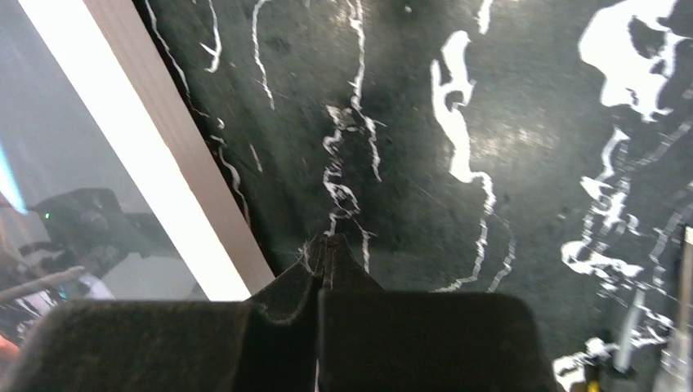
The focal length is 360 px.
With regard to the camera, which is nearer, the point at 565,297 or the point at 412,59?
the point at 412,59

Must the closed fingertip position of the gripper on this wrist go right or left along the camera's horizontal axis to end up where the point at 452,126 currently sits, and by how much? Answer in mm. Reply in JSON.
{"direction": "right", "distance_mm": 45}

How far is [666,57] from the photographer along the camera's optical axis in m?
0.106

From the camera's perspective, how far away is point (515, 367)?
0.030 metres

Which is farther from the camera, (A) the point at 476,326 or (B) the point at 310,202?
(B) the point at 310,202

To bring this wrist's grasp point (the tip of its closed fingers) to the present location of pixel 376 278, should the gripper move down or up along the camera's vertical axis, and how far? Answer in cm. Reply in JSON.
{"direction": "down", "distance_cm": 1.9}

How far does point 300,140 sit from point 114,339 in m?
0.111

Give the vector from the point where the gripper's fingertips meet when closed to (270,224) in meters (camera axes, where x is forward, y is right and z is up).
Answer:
(0.008, -0.026, 0.007)

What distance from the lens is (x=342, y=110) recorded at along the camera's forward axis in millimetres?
128

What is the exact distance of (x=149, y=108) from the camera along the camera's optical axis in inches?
4.84

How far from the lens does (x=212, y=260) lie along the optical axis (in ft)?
0.499

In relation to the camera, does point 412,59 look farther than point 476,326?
Yes

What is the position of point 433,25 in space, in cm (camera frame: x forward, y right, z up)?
(11.1, 2.7, 5.5)

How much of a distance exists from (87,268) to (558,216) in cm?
22.3

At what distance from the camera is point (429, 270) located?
15.6 cm

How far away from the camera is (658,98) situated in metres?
0.111

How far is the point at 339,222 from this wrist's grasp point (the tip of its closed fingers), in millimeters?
9

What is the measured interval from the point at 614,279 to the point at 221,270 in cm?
16.5

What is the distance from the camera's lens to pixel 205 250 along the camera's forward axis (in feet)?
0.493

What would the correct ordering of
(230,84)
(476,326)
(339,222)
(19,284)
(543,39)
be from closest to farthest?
(476,326), (543,39), (230,84), (339,222), (19,284)

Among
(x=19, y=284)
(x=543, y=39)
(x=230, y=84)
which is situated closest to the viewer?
(x=543, y=39)

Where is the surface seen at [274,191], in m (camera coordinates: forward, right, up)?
(0.149, -0.031, 0.003)

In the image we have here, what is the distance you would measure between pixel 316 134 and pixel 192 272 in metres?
0.090

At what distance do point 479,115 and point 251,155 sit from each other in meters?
0.087

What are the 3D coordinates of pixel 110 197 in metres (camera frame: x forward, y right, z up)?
(0.157, -0.106, 0.001)

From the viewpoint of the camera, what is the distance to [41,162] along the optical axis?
153mm

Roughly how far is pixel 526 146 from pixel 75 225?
0.662 feet
